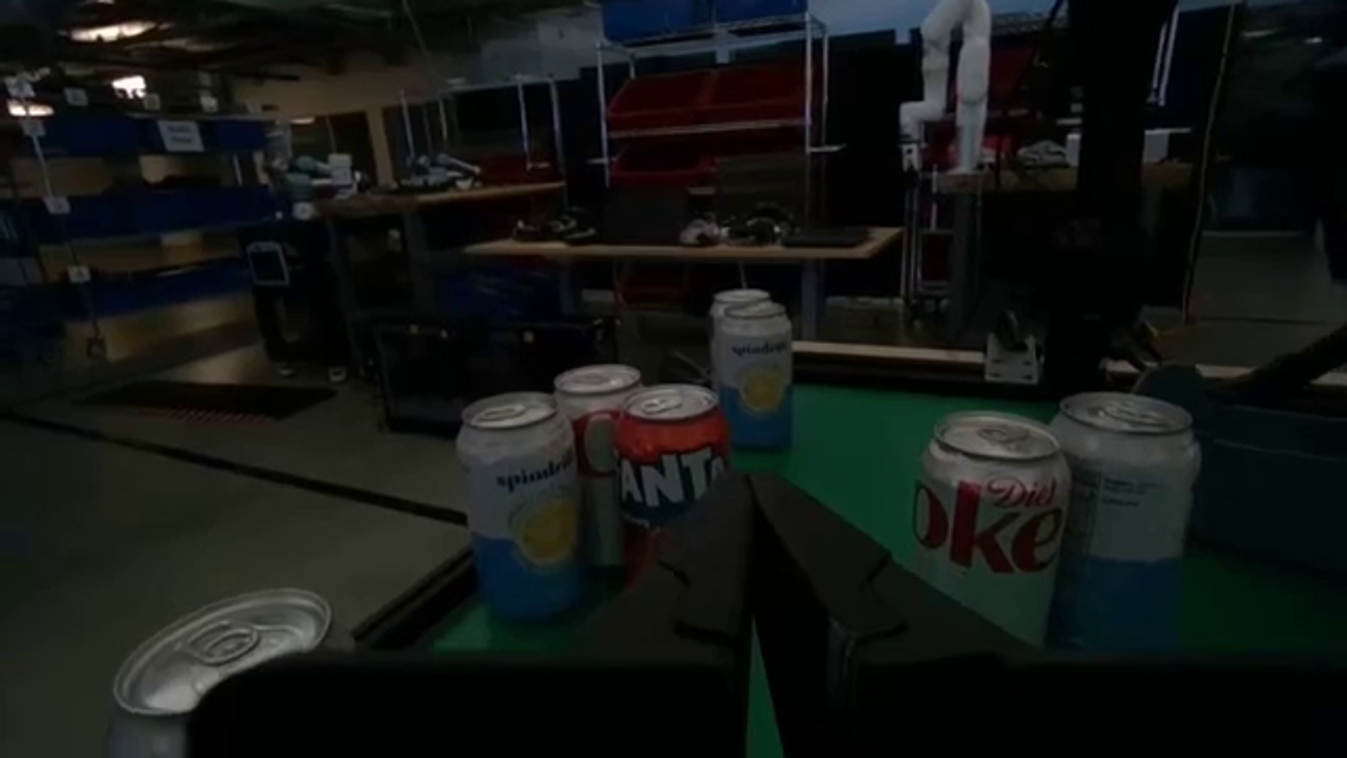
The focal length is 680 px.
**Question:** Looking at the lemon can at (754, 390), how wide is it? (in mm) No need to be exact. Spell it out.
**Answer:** sixty-two millimetres

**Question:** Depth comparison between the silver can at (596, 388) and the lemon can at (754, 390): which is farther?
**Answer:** the lemon can

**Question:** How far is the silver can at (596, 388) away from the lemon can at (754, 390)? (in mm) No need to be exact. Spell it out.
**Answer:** two hundred eight millimetres

